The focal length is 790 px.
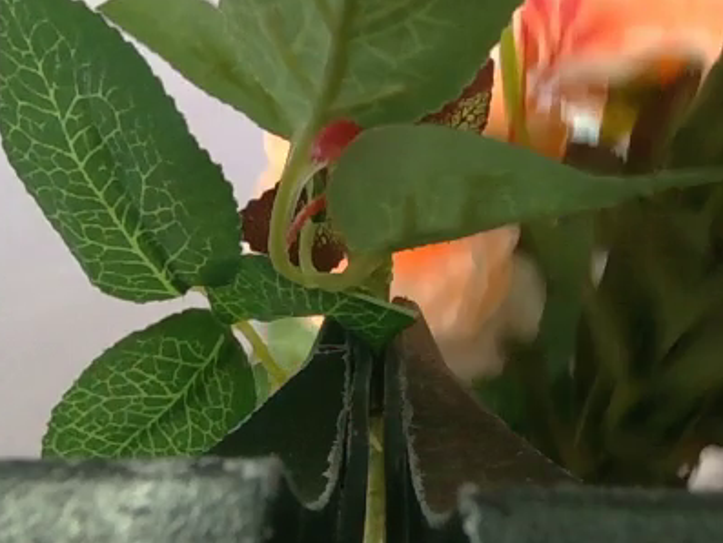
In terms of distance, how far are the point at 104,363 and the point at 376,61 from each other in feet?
0.202

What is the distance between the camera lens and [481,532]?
34 mm

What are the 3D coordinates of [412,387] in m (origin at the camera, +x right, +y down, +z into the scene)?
(0.007, 0.015, 0.101)

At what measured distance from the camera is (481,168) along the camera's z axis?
0.315 ft

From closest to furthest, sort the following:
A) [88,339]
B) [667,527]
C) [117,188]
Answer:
[667,527]
[117,188]
[88,339]

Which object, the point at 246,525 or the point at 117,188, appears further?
the point at 117,188

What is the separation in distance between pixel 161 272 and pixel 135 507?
0.084m

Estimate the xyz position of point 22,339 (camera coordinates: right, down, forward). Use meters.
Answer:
(-0.144, 0.029, 0.341)

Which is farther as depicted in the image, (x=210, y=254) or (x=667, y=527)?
(x=210, y=254)

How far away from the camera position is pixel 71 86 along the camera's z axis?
0.340ft

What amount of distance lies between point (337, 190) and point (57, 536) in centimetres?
7.4

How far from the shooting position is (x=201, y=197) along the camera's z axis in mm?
112

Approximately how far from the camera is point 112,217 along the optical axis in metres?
0.111

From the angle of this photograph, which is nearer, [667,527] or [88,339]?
[667,527]

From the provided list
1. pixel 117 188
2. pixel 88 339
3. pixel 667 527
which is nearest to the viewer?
pixel 667 527

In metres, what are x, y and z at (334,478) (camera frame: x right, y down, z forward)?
(-0.002, 0.019, 0.074)

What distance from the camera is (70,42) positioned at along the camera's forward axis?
0.334 ft

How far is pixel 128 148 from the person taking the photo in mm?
107

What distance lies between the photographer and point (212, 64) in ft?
0.362

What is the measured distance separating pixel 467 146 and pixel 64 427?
70 millimetres

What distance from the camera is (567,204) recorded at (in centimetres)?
9.6

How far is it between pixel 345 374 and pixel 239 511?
7.2 cm
